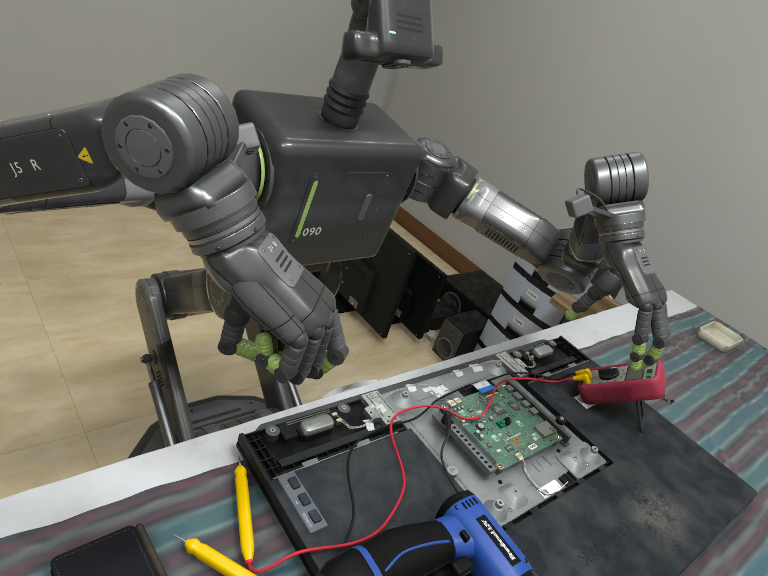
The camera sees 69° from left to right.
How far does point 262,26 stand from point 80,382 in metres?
1.889

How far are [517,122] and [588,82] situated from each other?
0.396 m

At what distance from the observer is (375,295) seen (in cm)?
234.7

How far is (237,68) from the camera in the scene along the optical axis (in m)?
2.765

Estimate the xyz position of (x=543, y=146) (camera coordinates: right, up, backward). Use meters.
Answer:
(0.764, 0.678, -2.659)

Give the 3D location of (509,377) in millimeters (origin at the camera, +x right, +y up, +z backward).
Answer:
(227, -162, -1004)

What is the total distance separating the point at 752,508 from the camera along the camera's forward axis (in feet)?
3.012

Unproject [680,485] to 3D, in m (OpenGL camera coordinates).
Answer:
(0.466, -0.311, -0.873)

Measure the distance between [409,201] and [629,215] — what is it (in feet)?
8.897

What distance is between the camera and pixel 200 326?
2.138m

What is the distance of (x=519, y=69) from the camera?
270.3 centimetres

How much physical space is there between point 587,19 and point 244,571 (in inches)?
100.94

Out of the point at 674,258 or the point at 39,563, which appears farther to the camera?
the point at 674,258

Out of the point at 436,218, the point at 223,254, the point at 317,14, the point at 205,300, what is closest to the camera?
the point at 223,254

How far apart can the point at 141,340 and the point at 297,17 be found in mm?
1807

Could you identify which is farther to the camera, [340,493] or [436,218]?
[436,218]

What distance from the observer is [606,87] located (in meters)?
2.391

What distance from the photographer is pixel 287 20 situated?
2780 mm

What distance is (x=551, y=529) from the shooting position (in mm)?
726

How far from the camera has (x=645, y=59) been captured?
2.254 metres

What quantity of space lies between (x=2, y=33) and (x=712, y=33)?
268.7cm

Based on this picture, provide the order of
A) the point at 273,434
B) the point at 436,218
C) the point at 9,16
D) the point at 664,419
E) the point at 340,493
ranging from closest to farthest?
the point at 340,493 < the point at 273,434 < the point at 664,419 < the point at 9,16 < the point at 436,218

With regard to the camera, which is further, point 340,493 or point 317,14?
point 317,14
